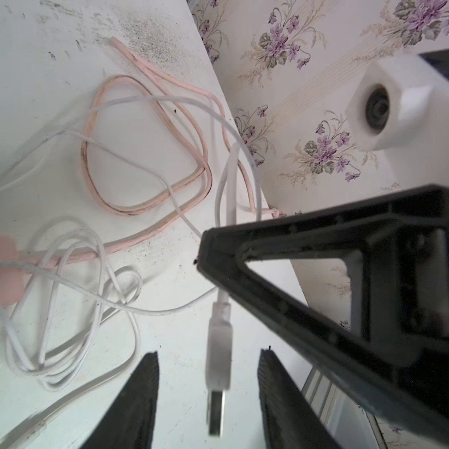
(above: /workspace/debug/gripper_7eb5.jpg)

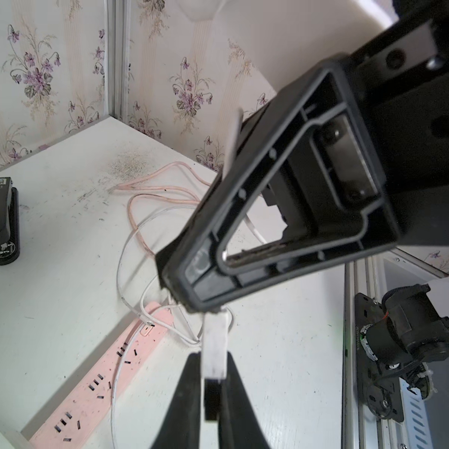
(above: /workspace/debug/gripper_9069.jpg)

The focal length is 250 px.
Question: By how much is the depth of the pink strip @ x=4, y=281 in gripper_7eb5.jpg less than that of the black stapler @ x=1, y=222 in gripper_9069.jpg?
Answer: 18.8cm

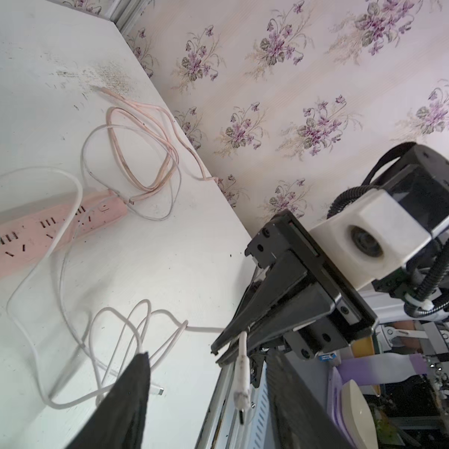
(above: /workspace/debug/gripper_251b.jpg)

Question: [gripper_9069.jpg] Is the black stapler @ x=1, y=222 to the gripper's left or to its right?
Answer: left

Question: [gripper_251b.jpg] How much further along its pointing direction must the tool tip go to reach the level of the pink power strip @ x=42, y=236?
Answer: 17.9cm

